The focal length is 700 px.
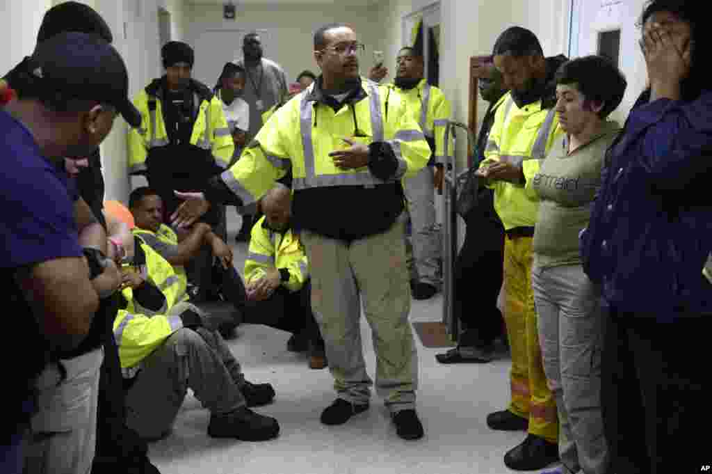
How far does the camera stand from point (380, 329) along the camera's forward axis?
2.77m

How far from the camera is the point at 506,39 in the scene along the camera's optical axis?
2566 millimetres

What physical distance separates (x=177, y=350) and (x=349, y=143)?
99 centimetres

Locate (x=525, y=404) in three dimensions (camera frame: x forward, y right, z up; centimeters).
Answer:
(274, 66, -66)

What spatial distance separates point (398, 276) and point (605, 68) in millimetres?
1117

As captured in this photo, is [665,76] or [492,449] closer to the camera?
[665,76]

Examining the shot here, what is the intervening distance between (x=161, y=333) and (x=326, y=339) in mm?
652

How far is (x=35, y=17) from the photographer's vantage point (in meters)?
2.90

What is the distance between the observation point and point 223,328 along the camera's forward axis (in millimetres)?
3887

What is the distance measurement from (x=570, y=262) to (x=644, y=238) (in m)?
0.66

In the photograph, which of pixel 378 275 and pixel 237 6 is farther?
pixel 237 6

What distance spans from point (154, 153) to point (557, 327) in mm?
2952

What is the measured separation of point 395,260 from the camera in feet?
9.02

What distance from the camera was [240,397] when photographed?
2.74m

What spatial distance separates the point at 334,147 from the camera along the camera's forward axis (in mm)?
2654

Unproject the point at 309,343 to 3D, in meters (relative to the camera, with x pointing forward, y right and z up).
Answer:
(3.61, -0.24, -0.55)

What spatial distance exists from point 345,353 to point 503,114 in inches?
44.6

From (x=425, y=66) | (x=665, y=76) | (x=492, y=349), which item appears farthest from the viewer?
(x=425, y=66)

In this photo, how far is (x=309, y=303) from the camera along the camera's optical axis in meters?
3.57

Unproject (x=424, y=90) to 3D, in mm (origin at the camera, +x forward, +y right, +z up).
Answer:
(4812, 472, 1010)

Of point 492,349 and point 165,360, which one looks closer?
point 165,360

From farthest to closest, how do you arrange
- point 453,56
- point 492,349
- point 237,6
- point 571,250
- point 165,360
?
point 237,6, point 453,56, point 492,349, point 165,360, point 571,250

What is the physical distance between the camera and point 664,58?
143 cm
